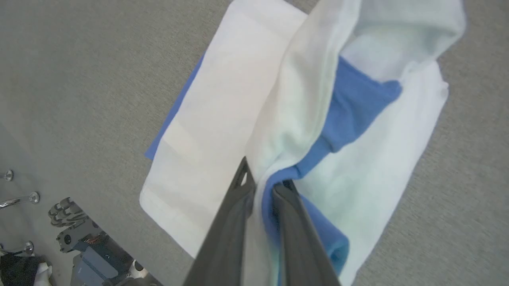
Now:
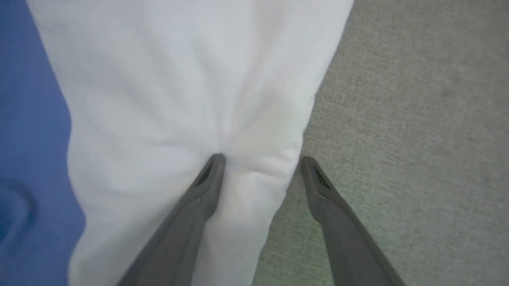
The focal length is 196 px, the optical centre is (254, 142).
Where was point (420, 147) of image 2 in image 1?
[437, 215]
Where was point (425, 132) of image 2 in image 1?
[444, 206]
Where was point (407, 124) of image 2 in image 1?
[432, 198]
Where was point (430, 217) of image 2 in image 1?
[431, 262]
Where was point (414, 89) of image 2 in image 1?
[445, 175]
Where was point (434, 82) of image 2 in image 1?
[462, 174]
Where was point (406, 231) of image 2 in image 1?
[411, 266]
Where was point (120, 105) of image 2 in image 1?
[248, 137]
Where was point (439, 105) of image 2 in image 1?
[461, 191]
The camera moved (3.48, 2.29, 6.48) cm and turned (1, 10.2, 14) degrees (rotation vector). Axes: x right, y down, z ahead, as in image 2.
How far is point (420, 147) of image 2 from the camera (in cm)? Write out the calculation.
Match in image 1: (437, 215)
Lens distortion: too large to triangulate
Depth ≈ 9.6 cm
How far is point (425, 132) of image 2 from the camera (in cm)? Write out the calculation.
Match in image 1: (444, 206)
Lens distortion: too large to triangulate
Depth ≈ 9.7 cm
